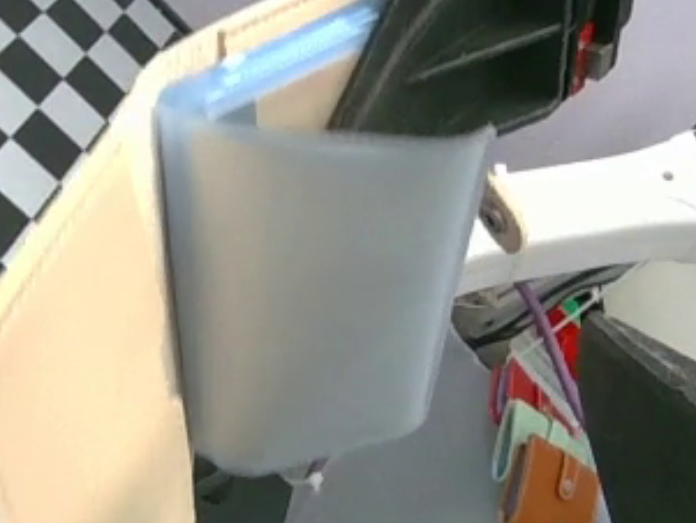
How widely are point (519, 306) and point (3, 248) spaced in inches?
20.42

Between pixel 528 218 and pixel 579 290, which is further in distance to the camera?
pixel 579 290

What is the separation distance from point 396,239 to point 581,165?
344mm

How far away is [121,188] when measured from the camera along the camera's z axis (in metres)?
0.15

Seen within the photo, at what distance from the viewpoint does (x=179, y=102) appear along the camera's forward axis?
0.17m

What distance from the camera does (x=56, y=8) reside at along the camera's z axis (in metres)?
0.56

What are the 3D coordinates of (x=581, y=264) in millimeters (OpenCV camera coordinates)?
(128, 2, 502)

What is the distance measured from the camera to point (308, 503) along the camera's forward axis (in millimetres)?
564

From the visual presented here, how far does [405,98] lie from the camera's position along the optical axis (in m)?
0.21

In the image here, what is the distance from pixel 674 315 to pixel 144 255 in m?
3.25

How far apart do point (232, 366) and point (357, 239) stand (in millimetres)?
37

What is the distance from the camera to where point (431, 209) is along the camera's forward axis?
0.18 m

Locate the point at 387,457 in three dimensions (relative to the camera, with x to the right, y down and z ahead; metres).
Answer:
(0.028, 0.139, 0.654)

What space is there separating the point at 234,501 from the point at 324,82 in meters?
0.37

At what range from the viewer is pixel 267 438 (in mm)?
200

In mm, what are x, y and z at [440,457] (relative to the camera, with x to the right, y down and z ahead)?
(71, 150, 707)

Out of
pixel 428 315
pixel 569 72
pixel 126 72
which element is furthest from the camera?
pixel 126 72

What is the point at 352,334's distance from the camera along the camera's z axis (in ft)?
0.62

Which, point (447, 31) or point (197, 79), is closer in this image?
point (197, 79)

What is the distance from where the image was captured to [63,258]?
12.9 cm

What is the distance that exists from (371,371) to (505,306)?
2.187 ft

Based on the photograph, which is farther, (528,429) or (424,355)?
(528,429)

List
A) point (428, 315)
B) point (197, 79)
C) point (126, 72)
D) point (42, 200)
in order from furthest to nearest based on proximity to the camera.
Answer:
point (126, 72) > point (42, 200) > point (428, 315) > point (197, 79)
